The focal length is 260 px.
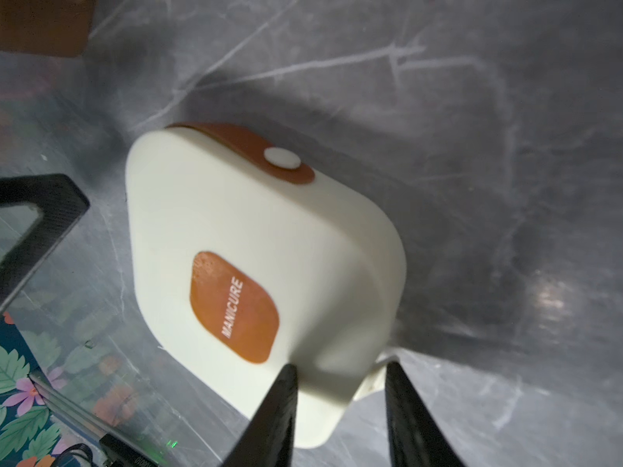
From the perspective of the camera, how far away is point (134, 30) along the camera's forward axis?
0.355 feet

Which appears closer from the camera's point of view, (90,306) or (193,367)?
(193,367)

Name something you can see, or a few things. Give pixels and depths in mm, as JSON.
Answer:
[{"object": "cream nail clipper case", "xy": [256, 251], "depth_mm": 81}]

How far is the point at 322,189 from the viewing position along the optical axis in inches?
3.17

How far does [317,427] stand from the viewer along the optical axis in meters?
0.10

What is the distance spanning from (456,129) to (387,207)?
0.03 metres

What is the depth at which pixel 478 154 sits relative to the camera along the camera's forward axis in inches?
2.73

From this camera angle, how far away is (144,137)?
0.285ft

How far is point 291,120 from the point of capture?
3.57 inches

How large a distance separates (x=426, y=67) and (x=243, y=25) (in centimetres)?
6.1

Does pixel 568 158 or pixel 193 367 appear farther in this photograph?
pixel 193 367

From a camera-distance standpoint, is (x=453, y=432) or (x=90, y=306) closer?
(x=453, y=432)

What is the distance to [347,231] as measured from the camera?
0.07 meters

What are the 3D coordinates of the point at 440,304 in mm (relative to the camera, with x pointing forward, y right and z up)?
(89, 45, -23)

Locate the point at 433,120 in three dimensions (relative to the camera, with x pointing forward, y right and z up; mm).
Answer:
(71, 34, 30)

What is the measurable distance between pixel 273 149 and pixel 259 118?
1.8cm

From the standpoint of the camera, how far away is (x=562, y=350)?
76 mm

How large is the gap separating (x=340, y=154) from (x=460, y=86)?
3.8 centimetres
